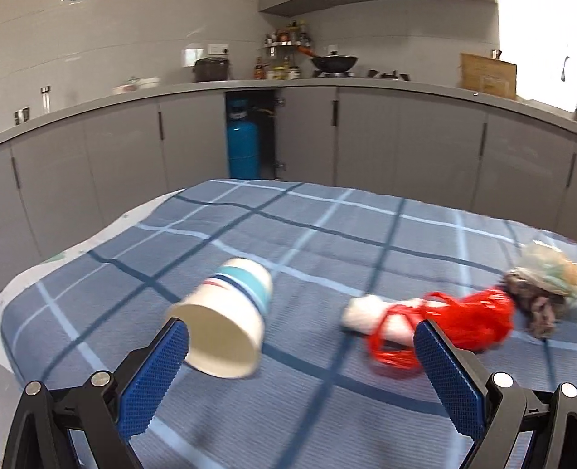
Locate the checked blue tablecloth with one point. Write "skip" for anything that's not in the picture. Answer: (254, 444)
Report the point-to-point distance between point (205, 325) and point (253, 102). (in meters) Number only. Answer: 1.89
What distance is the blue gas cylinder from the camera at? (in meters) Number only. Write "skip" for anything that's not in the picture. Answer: 1.74
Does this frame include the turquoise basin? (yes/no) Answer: No
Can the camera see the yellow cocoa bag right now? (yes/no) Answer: No
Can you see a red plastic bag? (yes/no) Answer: Yes
